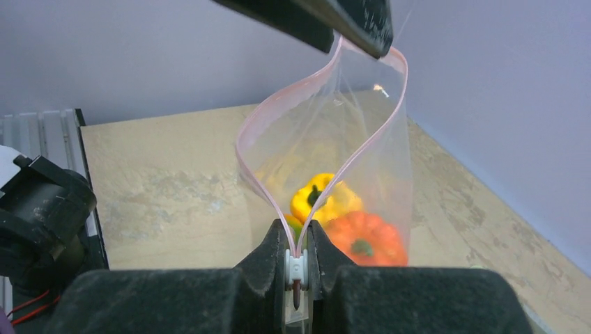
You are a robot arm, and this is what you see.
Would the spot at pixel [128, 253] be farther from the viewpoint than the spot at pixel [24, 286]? Yep.
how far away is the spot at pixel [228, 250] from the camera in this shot Looks like 413 millimetres.
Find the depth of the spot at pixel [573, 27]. I'd say 518 millimetres.
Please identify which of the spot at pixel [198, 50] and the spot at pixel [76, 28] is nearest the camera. That's the spot at pixel [76, 28].
